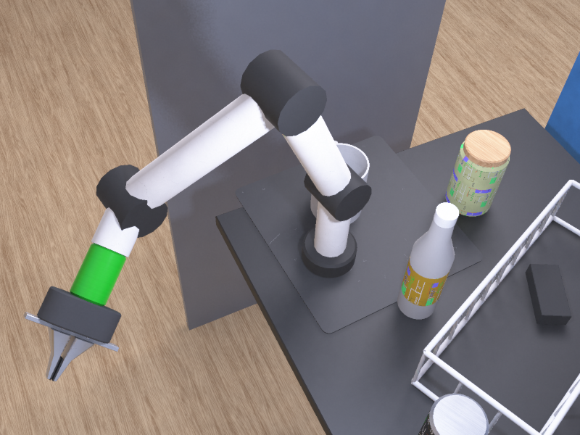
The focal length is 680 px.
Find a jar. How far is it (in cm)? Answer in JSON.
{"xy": [478, 172], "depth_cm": 109.9}
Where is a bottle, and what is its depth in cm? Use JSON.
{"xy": [428, 265], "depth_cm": 94.8}
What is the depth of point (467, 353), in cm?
102.8
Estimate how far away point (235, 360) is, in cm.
200.8
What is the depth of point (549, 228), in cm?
118.1
